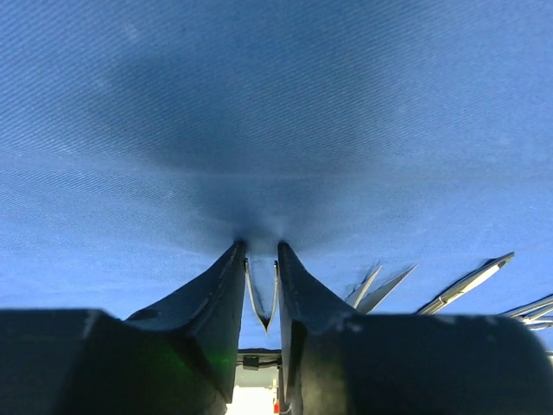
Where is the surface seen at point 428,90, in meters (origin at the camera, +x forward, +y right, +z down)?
(0.074, 0.034, -0.026)

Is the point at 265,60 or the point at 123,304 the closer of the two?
the point at 265,60

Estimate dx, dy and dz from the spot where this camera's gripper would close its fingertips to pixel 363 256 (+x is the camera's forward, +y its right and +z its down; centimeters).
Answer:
(0.1, 4.4, 0.3)

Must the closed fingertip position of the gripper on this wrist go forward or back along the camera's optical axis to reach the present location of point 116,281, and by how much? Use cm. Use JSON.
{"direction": "forward", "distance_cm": 3.1}

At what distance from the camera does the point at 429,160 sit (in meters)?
0.09

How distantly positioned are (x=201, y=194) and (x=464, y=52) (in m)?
0.08

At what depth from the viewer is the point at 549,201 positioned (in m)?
0.11

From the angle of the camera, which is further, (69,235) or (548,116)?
(69,235)

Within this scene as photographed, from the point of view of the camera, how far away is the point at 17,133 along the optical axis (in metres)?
0.08

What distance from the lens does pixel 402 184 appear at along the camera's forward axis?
103 millimetres

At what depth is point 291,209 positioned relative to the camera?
0.12 metres

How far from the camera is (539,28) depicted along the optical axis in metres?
0.06

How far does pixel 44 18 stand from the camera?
61mm

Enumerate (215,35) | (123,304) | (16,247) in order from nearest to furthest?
(215,35) → (16,247) → (123,304)

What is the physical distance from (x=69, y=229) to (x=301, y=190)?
92mm

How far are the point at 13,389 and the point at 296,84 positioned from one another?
6.5 centimetres

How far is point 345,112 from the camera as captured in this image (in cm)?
7.7

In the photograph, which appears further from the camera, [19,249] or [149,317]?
[19,249]

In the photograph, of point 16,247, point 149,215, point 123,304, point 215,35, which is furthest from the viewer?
point 123,304

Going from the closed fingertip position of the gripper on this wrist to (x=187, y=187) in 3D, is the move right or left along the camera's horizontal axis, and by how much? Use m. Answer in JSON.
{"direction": "left", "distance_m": 0.022}

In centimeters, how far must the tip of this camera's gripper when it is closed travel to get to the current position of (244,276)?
1.4

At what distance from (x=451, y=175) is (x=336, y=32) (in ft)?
0.20

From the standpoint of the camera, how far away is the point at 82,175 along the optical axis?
101 millimetres

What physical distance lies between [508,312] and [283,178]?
22.6 centimetres

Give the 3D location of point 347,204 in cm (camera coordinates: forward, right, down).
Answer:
(11.3, 2.4, -0.2)

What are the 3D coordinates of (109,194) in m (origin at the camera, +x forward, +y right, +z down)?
(0.109, -0.054, -0.005)

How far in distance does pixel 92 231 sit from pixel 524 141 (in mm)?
145
